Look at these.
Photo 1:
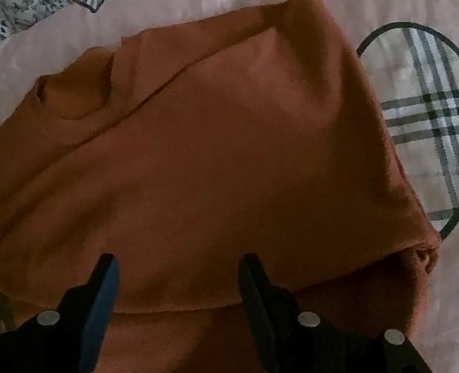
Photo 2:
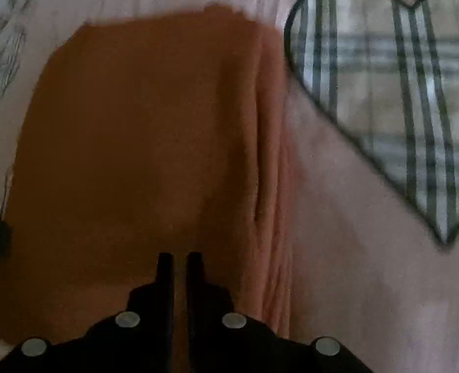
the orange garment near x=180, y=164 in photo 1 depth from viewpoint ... 200 mm.
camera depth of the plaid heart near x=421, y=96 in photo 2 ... 151 mm.
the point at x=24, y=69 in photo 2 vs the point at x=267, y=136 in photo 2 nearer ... The point at x=267, y=136 in photo 2.
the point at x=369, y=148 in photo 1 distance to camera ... 168 mm.
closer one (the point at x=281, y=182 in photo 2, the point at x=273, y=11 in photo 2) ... The point at x=281, y=182 in photo 2.
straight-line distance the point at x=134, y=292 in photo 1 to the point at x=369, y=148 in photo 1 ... 171 mm.
